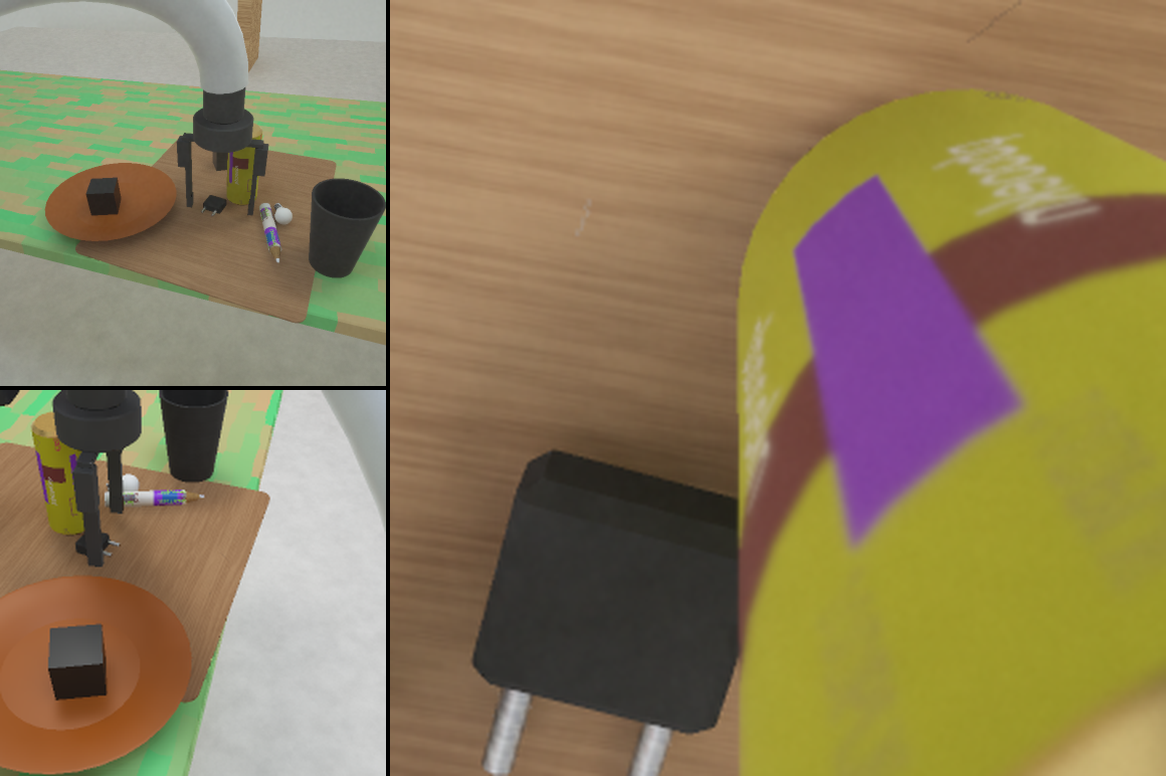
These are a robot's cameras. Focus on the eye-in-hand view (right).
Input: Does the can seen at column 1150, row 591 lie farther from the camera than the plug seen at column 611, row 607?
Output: no
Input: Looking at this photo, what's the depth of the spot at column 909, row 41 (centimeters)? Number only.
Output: 15.9
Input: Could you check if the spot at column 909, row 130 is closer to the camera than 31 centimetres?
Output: yes
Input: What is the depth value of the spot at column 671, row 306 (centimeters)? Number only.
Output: 16.8
